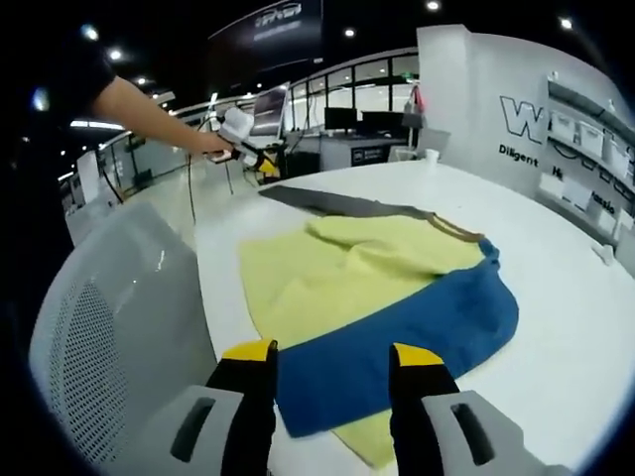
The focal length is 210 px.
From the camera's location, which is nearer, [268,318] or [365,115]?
[268,318]

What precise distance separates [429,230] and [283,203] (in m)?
0.34

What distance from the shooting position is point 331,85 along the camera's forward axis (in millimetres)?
3971

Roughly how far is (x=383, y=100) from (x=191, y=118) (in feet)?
18.97

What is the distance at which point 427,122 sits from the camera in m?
2.10

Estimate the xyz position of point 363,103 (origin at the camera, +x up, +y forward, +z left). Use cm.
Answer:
(300.4, 355.6, -70.8)

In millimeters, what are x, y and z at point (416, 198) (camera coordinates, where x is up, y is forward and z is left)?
(132, 515, -231)

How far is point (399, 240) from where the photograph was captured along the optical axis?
334 mm

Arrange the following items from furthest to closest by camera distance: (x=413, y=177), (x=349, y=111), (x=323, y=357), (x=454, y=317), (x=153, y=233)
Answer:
(x=349, y=111)
(x=413, y=177)
(x=153, y=233)
(x=454, y=317)
(x=323, y=357)

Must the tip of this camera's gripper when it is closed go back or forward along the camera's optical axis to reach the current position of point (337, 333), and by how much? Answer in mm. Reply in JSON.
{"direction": "forward", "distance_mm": 75}

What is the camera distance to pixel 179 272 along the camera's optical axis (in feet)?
0.85

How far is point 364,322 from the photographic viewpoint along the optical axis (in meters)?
0.21

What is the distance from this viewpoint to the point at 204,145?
14.38 inches

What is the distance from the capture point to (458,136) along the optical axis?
75.14 inches

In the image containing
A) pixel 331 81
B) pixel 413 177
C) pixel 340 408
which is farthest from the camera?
pixel 331 81

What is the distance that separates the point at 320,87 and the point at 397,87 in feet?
7.96

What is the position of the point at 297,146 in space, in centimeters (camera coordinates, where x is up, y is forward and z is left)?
(151.2, 281.9, 47.6)

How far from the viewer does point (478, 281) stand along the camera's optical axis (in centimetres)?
22.1

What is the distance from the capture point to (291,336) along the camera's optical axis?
0.20m

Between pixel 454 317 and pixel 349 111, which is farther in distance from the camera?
pixel 349 111

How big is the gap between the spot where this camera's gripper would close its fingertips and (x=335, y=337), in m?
0.08

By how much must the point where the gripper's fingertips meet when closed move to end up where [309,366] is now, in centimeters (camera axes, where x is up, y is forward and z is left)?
(-5.4, 4.4, 3.0)

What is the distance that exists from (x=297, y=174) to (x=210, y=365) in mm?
2832

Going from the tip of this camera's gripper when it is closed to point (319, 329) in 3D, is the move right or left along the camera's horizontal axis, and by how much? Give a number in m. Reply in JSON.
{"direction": "left", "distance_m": 0.021}

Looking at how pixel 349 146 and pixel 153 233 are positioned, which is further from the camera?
pixel 349 146

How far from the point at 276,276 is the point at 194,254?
0.659ft

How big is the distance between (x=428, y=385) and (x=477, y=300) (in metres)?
0.20
